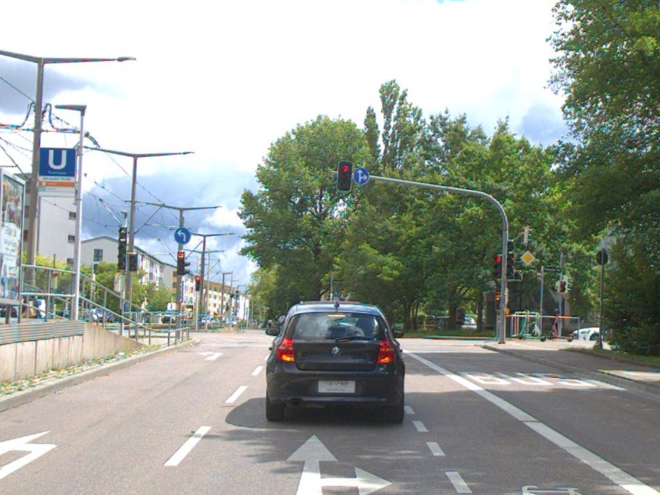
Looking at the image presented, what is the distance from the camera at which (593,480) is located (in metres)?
9.64

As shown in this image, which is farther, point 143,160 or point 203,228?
point 143,160

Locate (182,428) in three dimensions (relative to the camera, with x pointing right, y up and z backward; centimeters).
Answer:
(-169, -198, -1296)

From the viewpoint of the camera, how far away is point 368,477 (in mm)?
9724

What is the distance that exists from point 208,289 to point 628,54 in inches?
1994

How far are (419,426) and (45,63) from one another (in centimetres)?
3114

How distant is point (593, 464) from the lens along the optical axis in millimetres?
10565

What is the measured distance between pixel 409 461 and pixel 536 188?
60.2m

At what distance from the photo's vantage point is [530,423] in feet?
45.8

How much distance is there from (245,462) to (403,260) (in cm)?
6703

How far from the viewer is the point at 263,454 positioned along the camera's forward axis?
1101 centimetres

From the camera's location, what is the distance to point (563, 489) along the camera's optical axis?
29.8 feet

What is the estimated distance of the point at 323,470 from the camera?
33.1 feet

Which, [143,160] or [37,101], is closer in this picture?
[37,101]

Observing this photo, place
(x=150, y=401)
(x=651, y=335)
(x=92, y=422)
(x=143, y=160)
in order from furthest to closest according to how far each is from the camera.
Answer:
(x=143, y=160) → (x=651, y=335) → (x=150, y=401) → (x=92, y=422)

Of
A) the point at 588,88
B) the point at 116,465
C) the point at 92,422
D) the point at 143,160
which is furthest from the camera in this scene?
the point at 143,160

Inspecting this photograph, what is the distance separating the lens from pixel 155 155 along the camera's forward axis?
65540 millimetres

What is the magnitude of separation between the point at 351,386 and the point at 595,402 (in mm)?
5388

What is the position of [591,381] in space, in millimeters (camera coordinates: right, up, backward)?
(5102, -2488, -21824)

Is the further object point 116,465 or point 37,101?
point 37,101

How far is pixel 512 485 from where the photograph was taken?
923cm

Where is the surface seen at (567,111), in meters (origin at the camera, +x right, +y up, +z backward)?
(6.04, 3.30, -28.78)

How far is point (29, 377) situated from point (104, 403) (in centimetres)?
258
